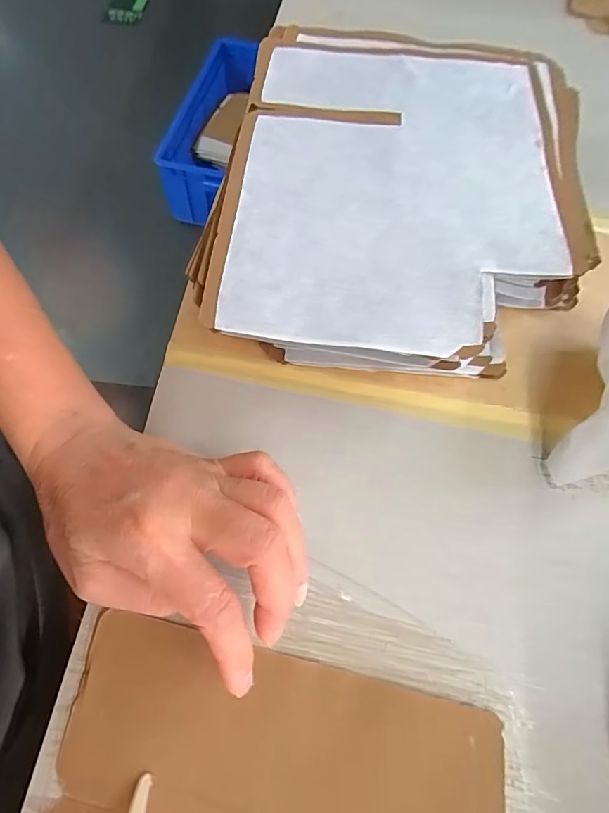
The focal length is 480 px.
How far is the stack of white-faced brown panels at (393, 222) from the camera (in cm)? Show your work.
Edge pixels: (193, 256), (600, 259)
True size ~ 26.7 cm
Size in the image = sqrt((600 - 193)**2 + (259 - 256)**2) = 407 px
Distance from the camera = focal length * true size / size in the image = 480 * 26.7 / 407 = 31.5 cm
